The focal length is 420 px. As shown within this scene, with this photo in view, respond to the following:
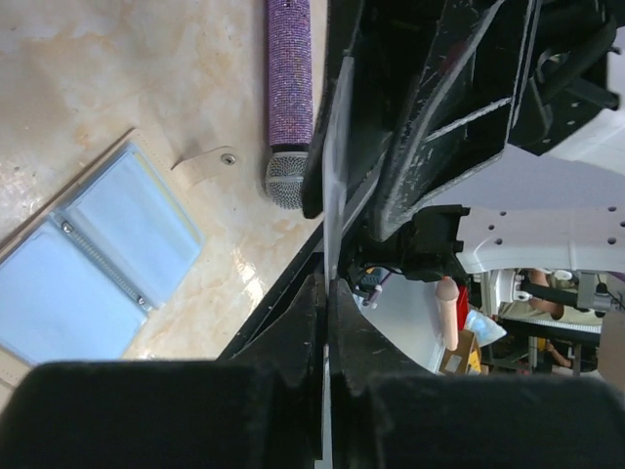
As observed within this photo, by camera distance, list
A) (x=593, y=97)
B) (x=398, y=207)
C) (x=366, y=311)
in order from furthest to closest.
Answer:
(x=366, y=311) → (x=593, y=97) → (x=398, y=207)

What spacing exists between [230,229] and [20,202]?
0.545ft

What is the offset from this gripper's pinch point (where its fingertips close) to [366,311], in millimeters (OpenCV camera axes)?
(76, 94, 472)

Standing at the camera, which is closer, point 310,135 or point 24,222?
point 24,222

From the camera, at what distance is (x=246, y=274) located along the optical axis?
1.295 ft

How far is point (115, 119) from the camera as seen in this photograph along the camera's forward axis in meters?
0.273

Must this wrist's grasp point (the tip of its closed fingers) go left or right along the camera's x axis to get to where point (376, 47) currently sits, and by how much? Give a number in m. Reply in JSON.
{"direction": "right", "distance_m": 0.019}

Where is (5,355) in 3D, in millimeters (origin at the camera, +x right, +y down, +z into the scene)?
(-164, 64, 228)

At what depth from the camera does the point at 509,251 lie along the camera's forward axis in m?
0.444

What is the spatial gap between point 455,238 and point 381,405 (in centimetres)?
47.8

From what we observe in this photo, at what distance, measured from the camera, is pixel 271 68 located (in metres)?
0.380

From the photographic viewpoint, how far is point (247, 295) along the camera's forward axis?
0.397m

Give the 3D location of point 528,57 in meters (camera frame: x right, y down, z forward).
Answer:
(0.091, -0.074, 0.172)

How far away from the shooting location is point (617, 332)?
97.0 cm

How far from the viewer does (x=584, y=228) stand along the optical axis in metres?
0.407

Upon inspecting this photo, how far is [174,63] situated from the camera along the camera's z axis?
30.7 cm

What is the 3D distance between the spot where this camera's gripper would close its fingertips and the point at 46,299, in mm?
177

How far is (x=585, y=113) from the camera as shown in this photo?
252 mm

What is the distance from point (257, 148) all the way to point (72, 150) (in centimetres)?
17.2

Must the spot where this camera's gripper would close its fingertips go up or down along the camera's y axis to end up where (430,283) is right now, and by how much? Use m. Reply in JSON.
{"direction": "down", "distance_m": 0.087}

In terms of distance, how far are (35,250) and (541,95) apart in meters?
0.298

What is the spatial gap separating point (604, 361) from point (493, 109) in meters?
1.166

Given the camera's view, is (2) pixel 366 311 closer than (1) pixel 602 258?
No

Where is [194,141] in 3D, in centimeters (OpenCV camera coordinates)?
(-9.1, -7.2, 32.9)

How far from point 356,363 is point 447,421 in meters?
0.046

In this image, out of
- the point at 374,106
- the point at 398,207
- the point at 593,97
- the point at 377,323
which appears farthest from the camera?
the point at 377,323

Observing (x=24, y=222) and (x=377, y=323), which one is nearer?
(x=24, y=222)
